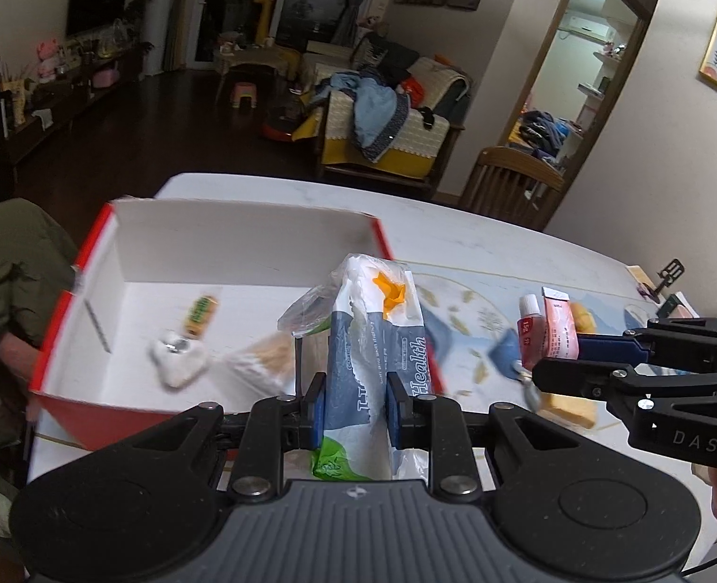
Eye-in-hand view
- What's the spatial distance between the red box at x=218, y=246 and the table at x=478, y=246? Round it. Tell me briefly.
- About 43 cm.
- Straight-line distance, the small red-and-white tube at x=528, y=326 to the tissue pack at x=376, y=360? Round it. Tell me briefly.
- roughly 9 cm
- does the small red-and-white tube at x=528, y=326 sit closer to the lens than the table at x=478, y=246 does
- yes
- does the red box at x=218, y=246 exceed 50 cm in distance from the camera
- no
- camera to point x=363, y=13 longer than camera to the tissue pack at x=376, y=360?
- yes
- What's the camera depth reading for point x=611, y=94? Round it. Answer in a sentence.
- Point x=611, y=94 sits about 192 cm away.
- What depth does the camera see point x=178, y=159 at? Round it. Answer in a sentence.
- I'd estimate 188 cm.
